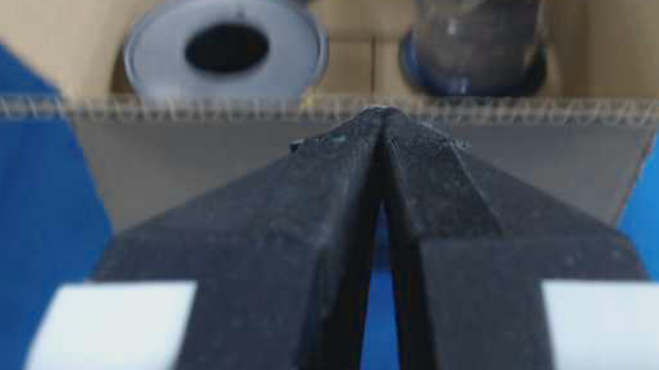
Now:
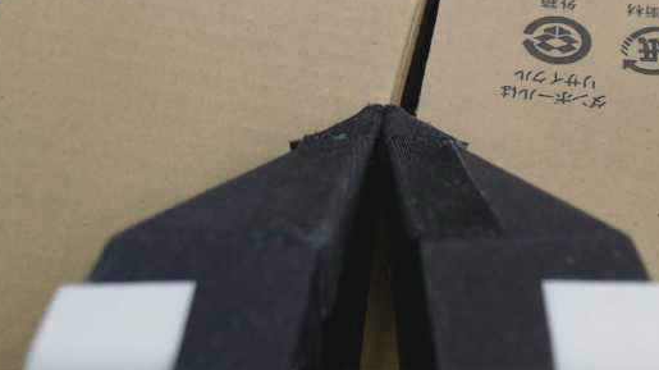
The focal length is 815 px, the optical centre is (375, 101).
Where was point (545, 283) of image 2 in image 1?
on the gripper
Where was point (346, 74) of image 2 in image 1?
out of view
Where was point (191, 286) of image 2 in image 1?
on the gripper
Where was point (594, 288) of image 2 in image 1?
on the gripper
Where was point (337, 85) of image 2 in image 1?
out of view
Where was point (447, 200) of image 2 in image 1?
on the gripper
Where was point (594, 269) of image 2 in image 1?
on the gripper
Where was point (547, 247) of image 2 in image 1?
on the gripper
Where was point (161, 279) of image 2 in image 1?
on the gripper
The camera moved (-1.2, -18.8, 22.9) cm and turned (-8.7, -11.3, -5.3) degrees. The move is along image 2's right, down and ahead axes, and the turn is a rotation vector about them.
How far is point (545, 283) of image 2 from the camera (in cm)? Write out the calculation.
Same point in image 1: it moves with the camera, so can't triangulate
Estimated depth ~ 7.3 cm
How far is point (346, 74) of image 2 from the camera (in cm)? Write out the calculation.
Same point in image 1: out of view, so can't triangulate
Estimated depth ~ 16.4 cm
